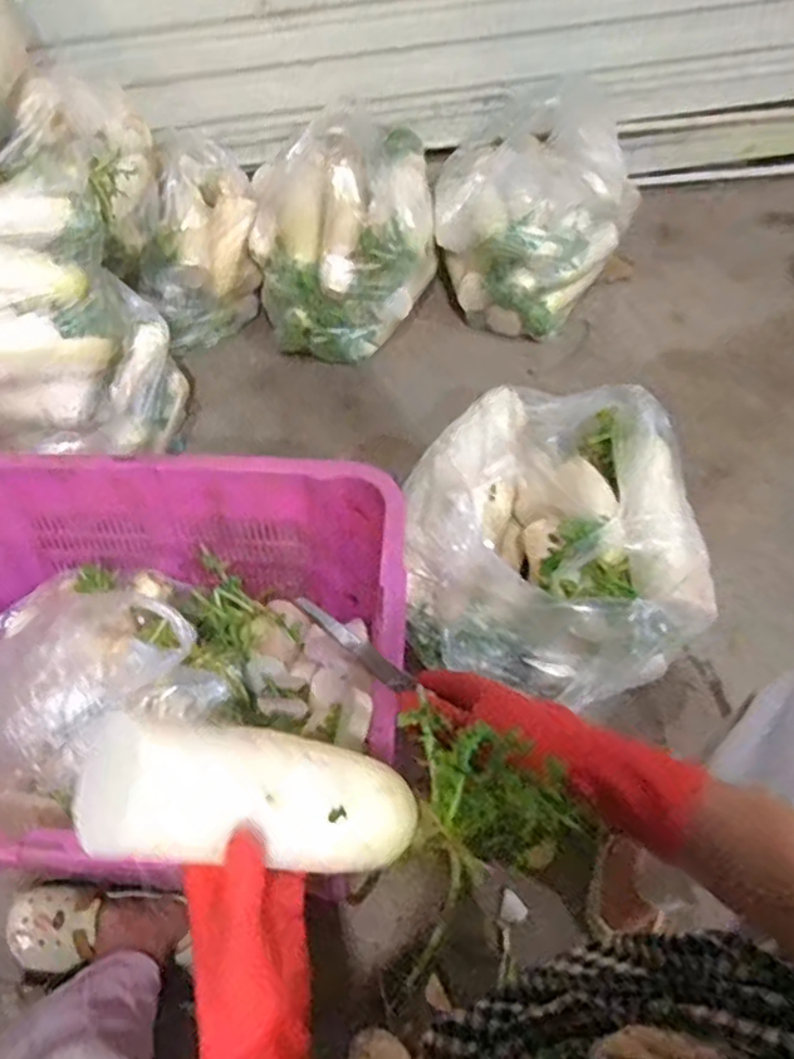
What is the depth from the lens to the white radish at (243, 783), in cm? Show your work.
Edge pixels: (75, 783), (417, 824)
Real size across the line of sight: about 19.0 cm
Size in pixels = sqrt((417 - 75)^2 + (824 - 783)^2) = 344 px
Focal length: about 710 px
Depth = focal length * real size / size in pixels = 710 * 19.0 / 344 = 39.2 cm
